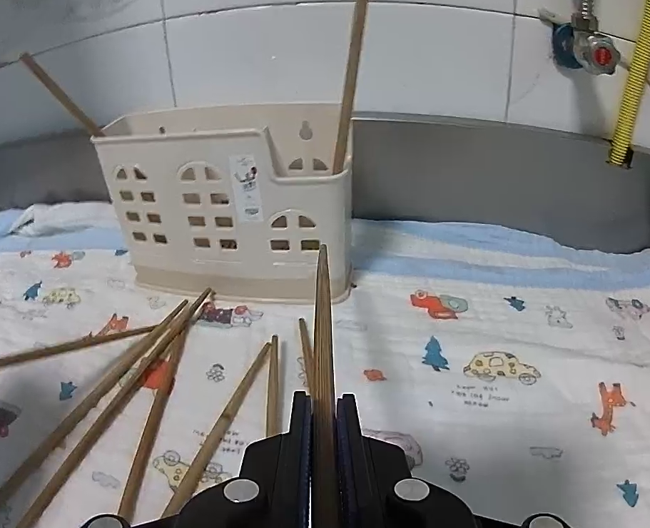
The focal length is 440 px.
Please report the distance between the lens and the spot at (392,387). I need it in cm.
27.3
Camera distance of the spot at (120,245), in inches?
16.9
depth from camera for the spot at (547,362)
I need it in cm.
27.9
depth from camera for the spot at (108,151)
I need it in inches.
11.6
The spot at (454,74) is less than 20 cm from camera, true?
no
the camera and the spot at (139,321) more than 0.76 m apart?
no
